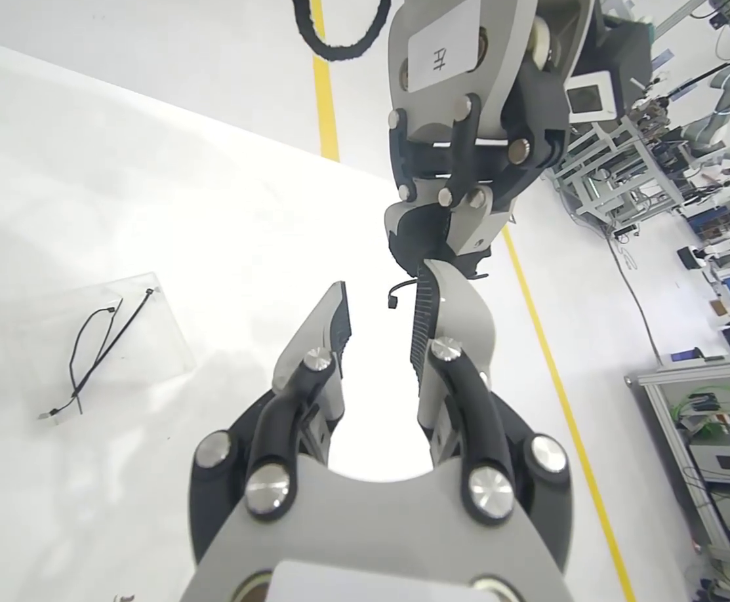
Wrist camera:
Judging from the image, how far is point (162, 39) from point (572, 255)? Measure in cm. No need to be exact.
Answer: 341 centimetres
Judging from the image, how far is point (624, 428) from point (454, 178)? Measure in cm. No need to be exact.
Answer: 303 centimetres
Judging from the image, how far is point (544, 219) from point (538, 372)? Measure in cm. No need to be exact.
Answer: 168 centimetres
